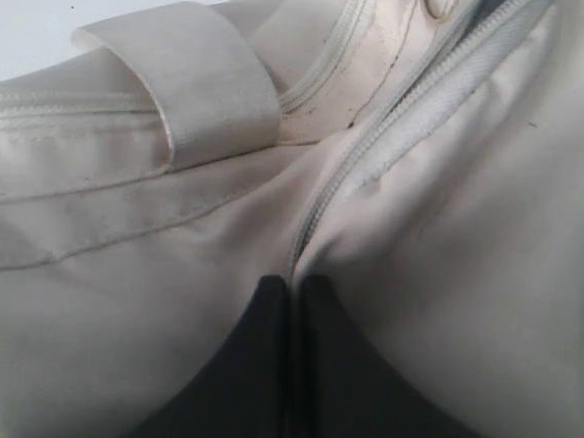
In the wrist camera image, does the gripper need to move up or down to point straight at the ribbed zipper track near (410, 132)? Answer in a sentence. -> To aim directly at the ribbed zipper track near (410, 132), the end effector must shift, in its own camera frame, up.
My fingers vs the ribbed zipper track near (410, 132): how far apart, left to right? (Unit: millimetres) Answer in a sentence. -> Lining my fingers up with the ribbed zipper track near (410, 132) takes a sideways move of 34 millimeters right.
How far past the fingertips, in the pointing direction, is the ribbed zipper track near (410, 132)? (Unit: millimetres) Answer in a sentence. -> The axial distance from the jaws to the ribbed zipper track near (410, 132) is 38 millimeters.
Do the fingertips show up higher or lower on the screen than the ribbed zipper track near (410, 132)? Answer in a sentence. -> The fingertips are lower in the 2D image.
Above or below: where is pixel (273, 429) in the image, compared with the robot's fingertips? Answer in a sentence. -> Pixel (273, 429) appears below the robot's fingertips in the image.
